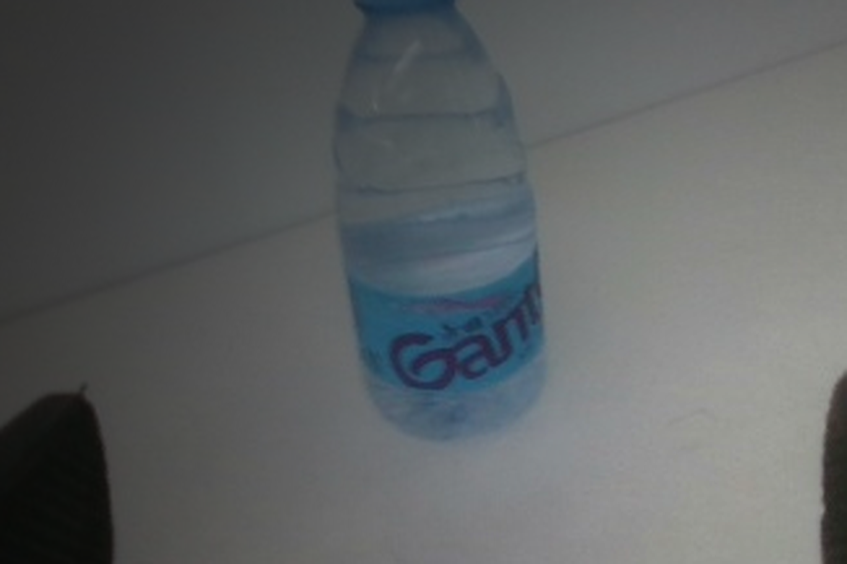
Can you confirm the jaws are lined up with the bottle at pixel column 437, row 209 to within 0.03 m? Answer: no
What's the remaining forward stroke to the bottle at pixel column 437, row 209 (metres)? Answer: about 0.23 m
